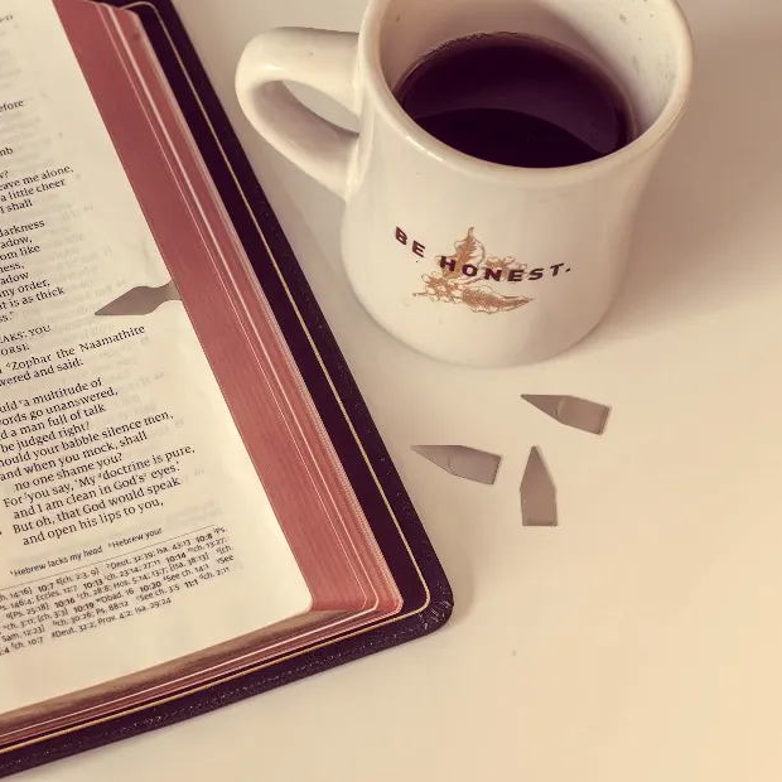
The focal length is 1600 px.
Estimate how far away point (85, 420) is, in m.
0.497
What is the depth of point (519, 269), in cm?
45.2
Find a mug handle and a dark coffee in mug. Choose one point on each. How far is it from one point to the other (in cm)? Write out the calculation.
Mug handle: pixel (293, 115), depth: about 48.9 cm
Dark coffee in mug: pixel (517, 101), depth: about 48.4 cm
Offset in the image plane: about 6.8 cm
Depth offset = 48.9 - 48.4 = 0.5 cm
Total distance = sqrt(offset in the image plane^2 + depth offset^2) = sqrt(6.8^2 + 0.5^2) = 6.8 cm
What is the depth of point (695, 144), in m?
0.542
